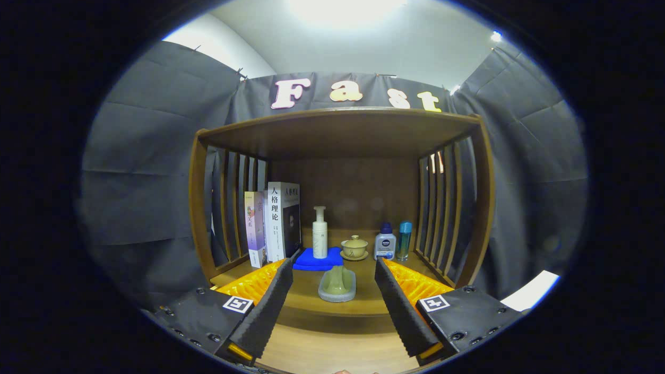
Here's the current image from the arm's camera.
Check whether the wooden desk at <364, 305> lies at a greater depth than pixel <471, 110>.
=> No.
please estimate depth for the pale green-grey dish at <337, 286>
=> About 27.3 centimeters.
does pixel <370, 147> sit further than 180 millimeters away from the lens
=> Yes.
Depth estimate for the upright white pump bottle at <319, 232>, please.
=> About 46.9 centimeters.
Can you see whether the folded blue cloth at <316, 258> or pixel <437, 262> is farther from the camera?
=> The folded blue cloth at <316, 258>.
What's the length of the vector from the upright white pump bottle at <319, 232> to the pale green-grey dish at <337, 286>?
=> About 21.1 centimeters.
